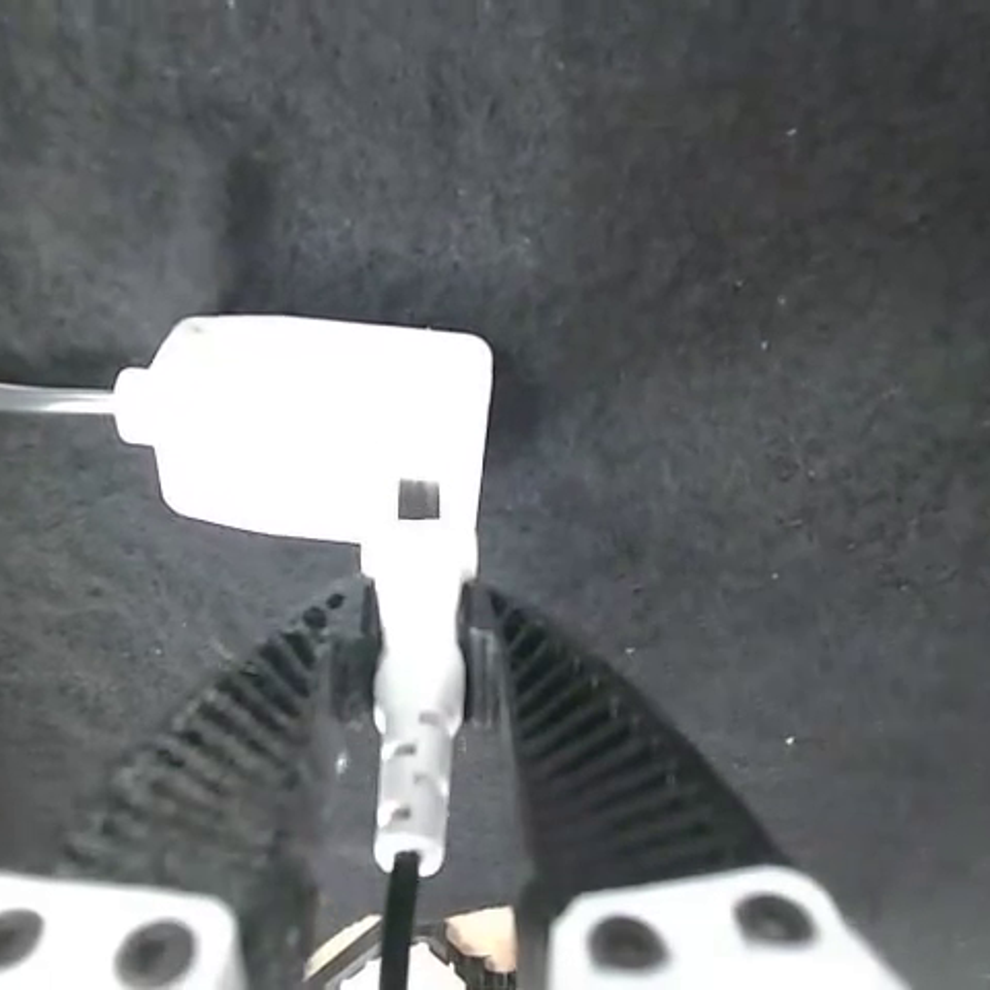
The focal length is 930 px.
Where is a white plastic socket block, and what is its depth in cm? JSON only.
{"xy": [287, 423], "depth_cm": 14.0}
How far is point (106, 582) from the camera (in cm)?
18.3
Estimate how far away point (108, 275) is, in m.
0.14
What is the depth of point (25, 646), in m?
0.20
